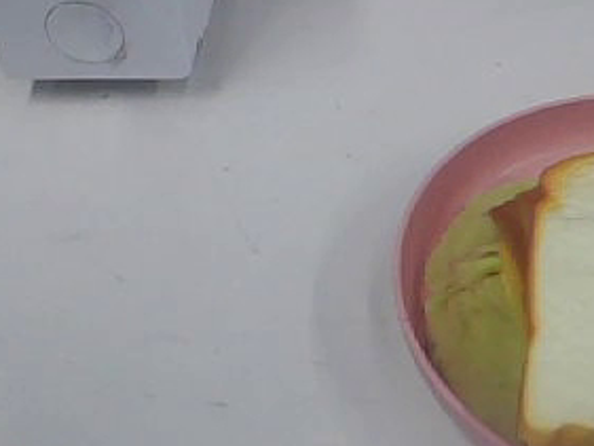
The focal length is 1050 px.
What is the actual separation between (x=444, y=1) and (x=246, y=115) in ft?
0.45

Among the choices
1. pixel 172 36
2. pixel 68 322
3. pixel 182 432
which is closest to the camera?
pixel 182 432

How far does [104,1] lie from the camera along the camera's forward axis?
49.8 centimetres

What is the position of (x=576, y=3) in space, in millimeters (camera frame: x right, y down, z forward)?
(153, -121, 575)

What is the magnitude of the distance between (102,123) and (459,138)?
17.8cm

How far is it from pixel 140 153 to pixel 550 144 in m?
0.20

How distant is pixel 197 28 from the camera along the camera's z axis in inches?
20.98

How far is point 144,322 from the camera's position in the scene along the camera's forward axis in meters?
0.45

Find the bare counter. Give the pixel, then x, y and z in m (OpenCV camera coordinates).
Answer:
[125,320], at (-0.072, 0.041, 0.452)

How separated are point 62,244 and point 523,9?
0.906ft

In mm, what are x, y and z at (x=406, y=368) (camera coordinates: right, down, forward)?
(44, 59, 422)

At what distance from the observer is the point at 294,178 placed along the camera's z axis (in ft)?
1.64

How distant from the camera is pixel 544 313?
372mm

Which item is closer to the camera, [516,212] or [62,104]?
[516,212]

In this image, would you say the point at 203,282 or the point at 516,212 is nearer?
the point at 516,212

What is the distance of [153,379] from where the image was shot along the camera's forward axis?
16.92 inches

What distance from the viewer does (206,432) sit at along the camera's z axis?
0.41 metres

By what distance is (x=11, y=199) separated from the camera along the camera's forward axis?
0.51 metres
